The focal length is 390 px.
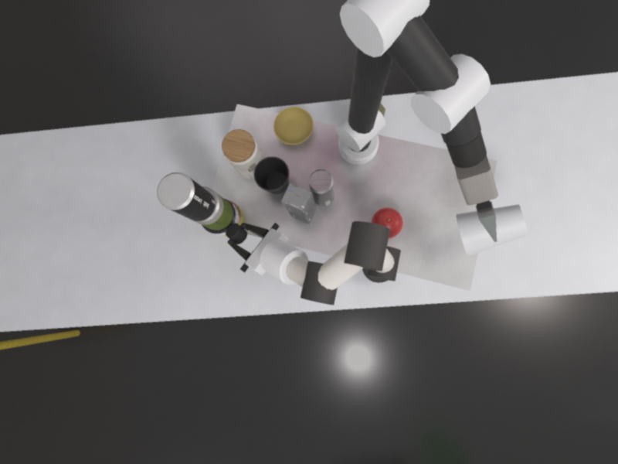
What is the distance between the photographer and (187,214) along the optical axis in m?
0.708

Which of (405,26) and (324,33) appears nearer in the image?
(405,26)

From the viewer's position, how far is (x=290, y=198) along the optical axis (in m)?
0.781

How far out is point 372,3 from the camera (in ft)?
1.452

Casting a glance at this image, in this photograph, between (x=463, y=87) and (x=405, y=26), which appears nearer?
(x=405, y=26)

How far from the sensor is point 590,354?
5.317ft

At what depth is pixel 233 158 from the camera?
84.0 centimetres

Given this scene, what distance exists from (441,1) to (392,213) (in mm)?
1561

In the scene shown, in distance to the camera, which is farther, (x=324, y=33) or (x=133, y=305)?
(x=324, y=33)

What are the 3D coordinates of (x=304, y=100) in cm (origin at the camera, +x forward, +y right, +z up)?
(188.4, -2.0, 63.3)

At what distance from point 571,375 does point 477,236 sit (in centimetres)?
132.9

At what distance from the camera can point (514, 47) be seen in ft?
6.033

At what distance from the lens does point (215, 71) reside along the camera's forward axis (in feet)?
6.377

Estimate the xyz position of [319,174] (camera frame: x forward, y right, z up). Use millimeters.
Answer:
(823, 22, 121)

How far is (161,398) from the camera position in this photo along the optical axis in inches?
68.25

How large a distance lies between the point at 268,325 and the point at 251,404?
13.44 inches

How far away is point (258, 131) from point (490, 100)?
574mm

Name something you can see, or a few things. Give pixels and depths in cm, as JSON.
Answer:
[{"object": "jar", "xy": [242, 151], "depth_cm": 84.1}, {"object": "cylinder", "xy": [236, 233], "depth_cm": 84.3}, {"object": "cup", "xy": [480, 237], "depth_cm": 70.7}]
